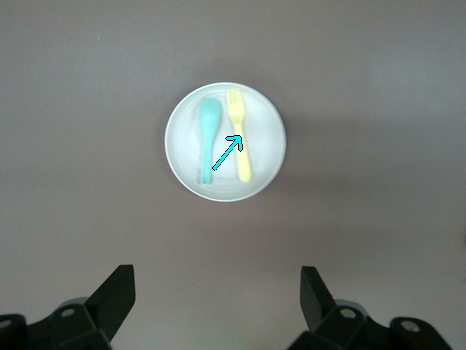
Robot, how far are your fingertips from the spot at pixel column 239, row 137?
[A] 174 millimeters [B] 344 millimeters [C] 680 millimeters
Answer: [B]
